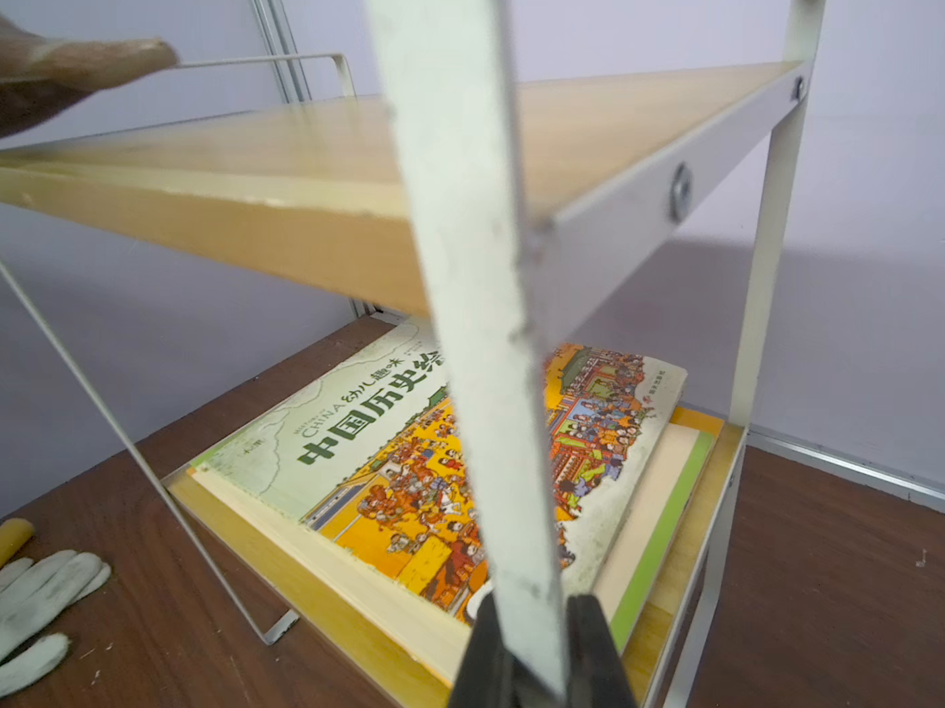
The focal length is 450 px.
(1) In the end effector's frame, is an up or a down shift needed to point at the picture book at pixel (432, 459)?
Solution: Down.
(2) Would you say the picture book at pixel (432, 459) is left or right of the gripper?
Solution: Left.
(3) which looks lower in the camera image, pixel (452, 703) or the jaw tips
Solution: Pixel (452, 703).
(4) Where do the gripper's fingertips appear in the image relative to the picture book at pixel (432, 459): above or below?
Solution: Below.
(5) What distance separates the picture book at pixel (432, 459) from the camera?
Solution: 26.1 centimeters.
